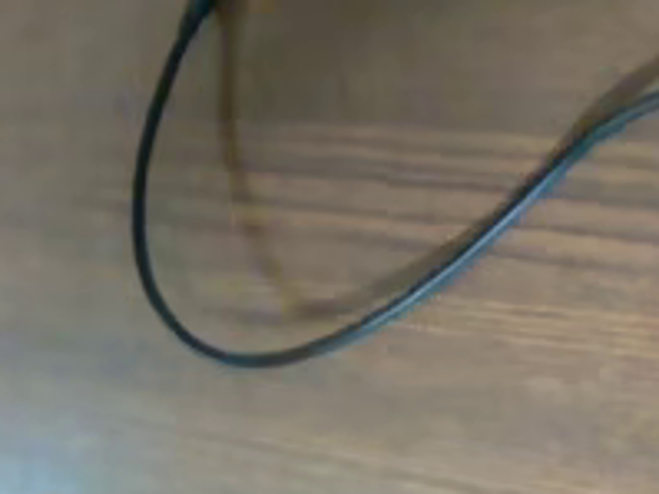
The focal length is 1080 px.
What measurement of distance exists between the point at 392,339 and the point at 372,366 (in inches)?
0.42

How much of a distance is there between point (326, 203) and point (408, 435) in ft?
0.26

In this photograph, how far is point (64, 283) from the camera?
0.40m

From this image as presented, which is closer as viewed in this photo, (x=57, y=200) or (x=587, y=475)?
(x=587, y=475)

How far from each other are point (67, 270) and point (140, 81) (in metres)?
0.07

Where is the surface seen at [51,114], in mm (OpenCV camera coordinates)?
(-105, -51, 411)

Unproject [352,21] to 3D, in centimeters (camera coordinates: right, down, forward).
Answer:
(0.8, -7.4, 34.8)

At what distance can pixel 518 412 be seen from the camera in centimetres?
31.1

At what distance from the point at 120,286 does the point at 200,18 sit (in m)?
0.10

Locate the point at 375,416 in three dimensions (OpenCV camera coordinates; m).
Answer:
(0.015, 0.051, 0.334)

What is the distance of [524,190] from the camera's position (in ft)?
1.02

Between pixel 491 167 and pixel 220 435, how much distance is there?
0.13 m

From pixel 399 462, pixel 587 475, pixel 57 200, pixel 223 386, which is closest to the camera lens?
pixel 587 475

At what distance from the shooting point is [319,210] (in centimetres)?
34.9

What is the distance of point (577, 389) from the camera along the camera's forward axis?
30.3cm

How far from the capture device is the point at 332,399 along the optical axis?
0.34 meters

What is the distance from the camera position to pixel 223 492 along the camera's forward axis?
1.184ft

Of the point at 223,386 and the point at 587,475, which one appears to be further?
the point at 223,386

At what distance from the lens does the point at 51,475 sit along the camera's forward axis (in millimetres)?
398

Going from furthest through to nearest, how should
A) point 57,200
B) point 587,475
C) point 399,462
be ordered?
point 57,200 > point 399,462 > point 587,475

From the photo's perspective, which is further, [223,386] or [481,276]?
[223,386]

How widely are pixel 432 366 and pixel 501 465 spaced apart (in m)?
0.04

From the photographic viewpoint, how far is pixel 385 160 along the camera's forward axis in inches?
13.30
